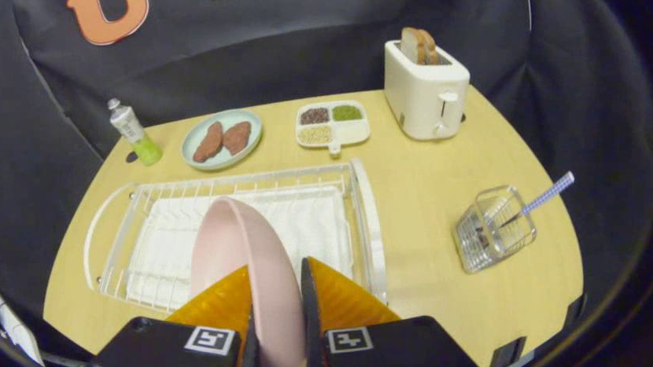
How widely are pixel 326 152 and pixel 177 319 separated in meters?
0.474

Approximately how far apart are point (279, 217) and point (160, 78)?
2.118 feet

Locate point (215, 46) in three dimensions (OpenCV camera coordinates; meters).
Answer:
(-0.301, -0.443, 0.564)

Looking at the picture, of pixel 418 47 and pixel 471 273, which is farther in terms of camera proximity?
pixel 418 47

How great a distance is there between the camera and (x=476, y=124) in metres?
0.541

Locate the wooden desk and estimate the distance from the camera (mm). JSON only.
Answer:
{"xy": [445, 187], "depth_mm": 428}

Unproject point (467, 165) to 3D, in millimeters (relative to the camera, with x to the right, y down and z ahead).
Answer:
(290, -34, 457)

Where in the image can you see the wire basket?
(493, 229)

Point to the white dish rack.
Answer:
[365, 218]

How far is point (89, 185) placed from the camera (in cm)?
68.5

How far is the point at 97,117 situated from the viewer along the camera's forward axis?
2.097 feet

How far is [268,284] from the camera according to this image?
0.101m

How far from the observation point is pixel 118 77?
545 mm

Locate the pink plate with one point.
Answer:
[248, 250]

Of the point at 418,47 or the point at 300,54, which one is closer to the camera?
the point at 418,47

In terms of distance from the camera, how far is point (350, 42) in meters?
0.614

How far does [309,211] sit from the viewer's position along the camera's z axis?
0.418 m

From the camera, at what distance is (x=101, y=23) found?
0.360 m

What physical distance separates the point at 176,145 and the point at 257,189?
1.135 feet

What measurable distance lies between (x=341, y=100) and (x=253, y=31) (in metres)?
0.334
